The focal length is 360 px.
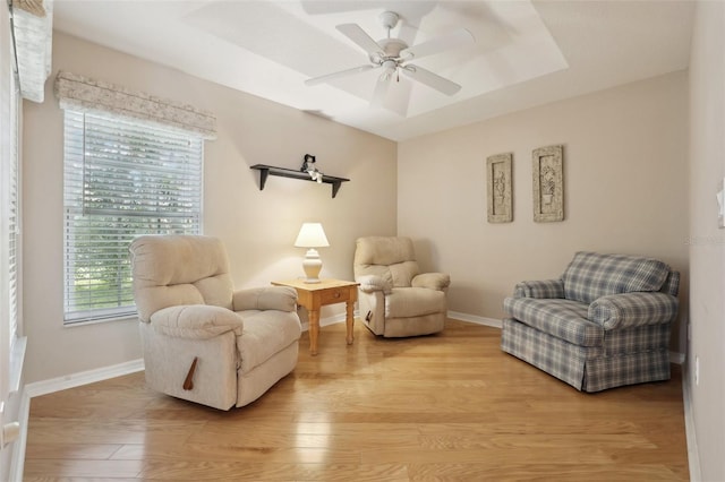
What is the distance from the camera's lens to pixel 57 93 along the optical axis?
2320 millimetres

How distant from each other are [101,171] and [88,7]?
1018mm

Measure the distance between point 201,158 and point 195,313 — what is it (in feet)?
5.33

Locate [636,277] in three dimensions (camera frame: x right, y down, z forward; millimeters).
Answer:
(2026, 273, 2678)

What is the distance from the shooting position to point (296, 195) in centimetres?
382

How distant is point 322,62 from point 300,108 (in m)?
0.93

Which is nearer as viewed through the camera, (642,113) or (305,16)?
(305,16)

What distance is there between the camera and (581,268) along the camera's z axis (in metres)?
3.11

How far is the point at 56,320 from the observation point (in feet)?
7.83

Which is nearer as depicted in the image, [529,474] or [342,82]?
[529,474]

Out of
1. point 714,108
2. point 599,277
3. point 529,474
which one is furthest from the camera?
point 599,277

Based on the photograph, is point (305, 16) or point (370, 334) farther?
point (370, 334)

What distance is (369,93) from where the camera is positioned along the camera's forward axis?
348 centimetres

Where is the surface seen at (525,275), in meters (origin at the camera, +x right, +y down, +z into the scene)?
(1.72, 0.37, 3.82)

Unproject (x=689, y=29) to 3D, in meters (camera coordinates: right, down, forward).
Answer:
(2.12, -1.37, 2.34)

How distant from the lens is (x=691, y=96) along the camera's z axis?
7.93 ft

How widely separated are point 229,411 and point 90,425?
71 centimetres

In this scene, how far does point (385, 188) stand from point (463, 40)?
282cm

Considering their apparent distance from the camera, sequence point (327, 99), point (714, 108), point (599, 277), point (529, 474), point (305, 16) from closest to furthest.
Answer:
point (714, 108) < point (529, 474) < point (305, 16) < point (599, 277) < point (327, 99)

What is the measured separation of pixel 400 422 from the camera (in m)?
2.00

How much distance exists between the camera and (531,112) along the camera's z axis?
3.75m

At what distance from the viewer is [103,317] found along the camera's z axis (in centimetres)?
260

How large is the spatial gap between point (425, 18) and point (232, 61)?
59.0 inches
